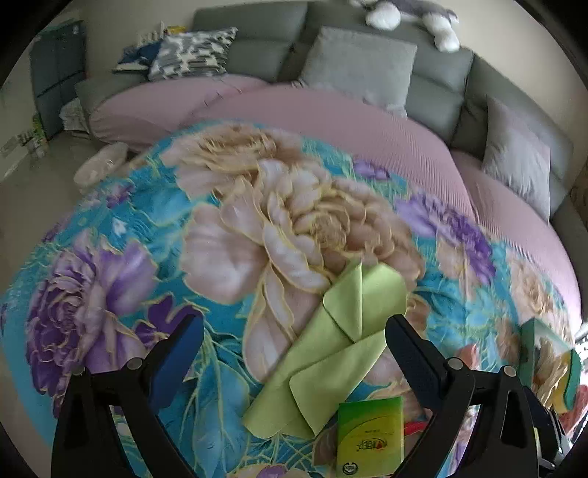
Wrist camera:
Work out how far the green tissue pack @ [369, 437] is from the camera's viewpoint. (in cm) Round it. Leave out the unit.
11
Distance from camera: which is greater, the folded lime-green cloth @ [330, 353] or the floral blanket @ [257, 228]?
floral blanket
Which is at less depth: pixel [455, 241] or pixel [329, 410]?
pixel [329, 410]
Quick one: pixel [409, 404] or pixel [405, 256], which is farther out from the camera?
pixel [405, 256]
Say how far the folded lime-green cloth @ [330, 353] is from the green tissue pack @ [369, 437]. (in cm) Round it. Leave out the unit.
8
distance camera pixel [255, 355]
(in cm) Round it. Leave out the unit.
16
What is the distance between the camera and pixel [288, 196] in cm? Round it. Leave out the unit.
26
